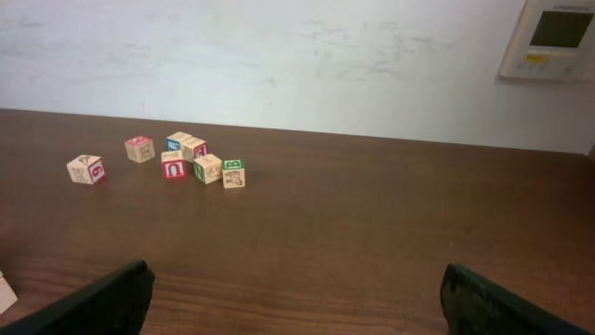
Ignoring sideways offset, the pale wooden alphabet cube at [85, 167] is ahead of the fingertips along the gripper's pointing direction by 29.4cm.
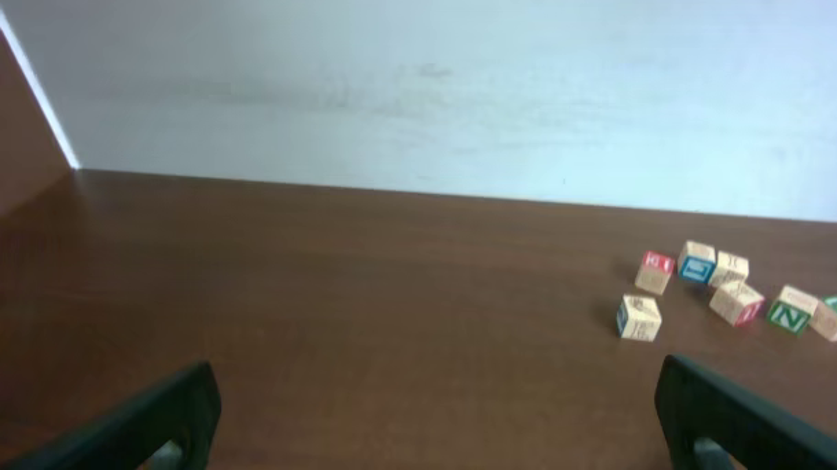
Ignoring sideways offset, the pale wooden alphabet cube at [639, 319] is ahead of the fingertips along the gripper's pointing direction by 26.2cm.
